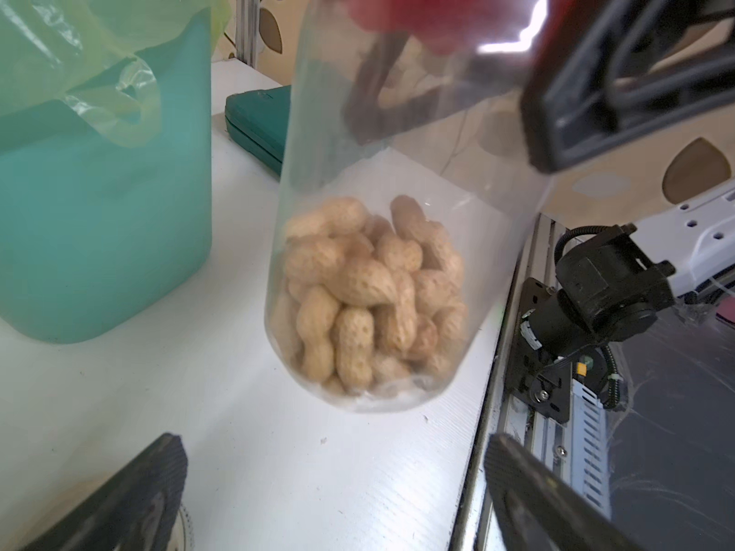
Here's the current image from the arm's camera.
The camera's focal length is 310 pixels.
How much further along its pointing direction must the tool tip go to reach the level of the mint-green bin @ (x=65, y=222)? (Unit: centimeters) Format: JSON
Answer: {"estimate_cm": 11.3}
End effector frame, image vertical: up or down toward the mint-green bin? Format: JSON
Answer: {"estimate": "up"}
Does the mint-green bin lie on the left-hand or right-hand side of the gripper? Format: JSON
Answer: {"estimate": "left"}
